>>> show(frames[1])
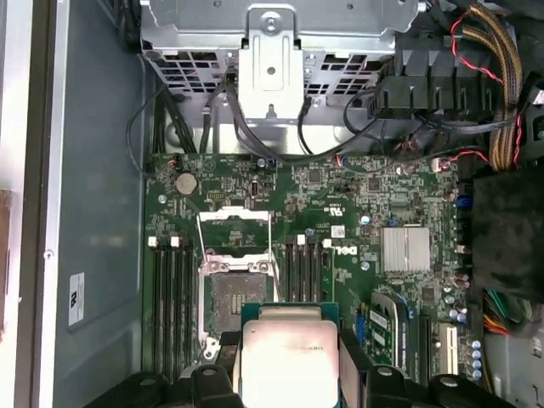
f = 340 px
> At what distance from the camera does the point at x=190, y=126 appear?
Approx. 0.35 meters
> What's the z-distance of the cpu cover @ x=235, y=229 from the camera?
Approx. 0.32 meters
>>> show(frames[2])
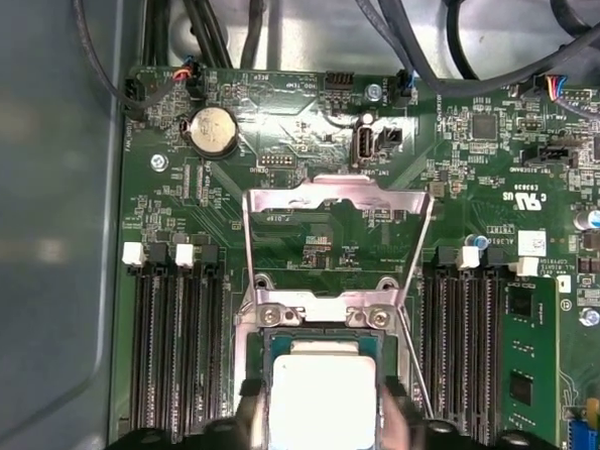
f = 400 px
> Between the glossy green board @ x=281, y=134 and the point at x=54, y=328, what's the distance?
Approx. 0.12 meters
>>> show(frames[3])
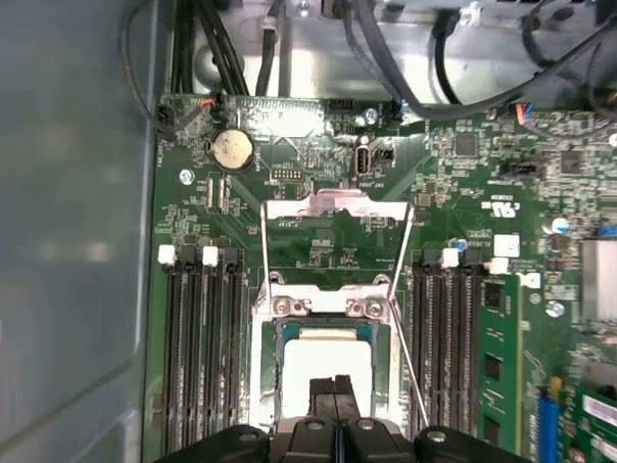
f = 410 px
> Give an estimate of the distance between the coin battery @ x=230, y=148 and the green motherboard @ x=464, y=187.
Approx. 0.12 meters
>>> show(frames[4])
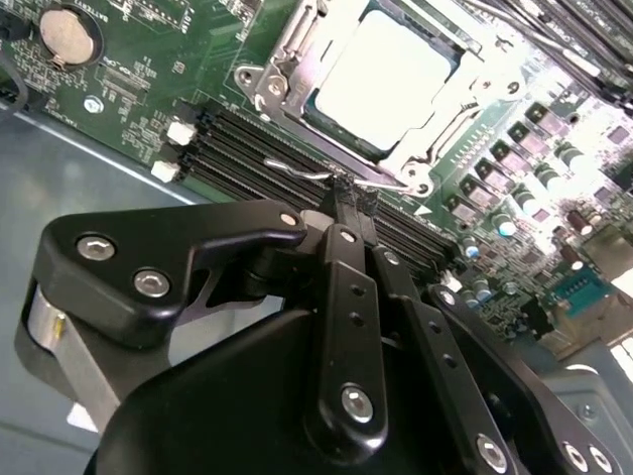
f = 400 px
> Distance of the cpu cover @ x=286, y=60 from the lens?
Approx. 0.15 meters
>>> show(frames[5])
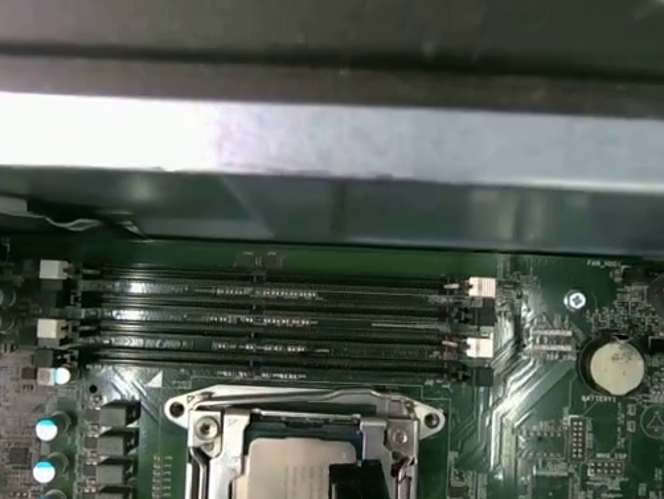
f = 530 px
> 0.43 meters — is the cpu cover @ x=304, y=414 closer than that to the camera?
Yep
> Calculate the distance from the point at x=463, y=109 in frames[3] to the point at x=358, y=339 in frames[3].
Approx. 0.13 meters
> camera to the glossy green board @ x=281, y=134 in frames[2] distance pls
Approx. 0.18 meters
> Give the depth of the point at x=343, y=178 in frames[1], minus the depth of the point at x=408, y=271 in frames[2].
0.15 meters
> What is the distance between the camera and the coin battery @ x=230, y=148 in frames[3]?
Approx. 0.20 meters
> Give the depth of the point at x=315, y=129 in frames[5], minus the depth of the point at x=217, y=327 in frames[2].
-0.12 meters
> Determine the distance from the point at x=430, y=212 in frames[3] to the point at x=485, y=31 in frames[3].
Approx. 0.12 meters
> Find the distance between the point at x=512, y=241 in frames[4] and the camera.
Approx. 0.21 meters
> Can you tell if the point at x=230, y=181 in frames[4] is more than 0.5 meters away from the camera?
Nope
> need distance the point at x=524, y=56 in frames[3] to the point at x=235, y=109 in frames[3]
Approx. 0.17 meters
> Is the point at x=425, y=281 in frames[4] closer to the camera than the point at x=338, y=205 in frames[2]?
Nope
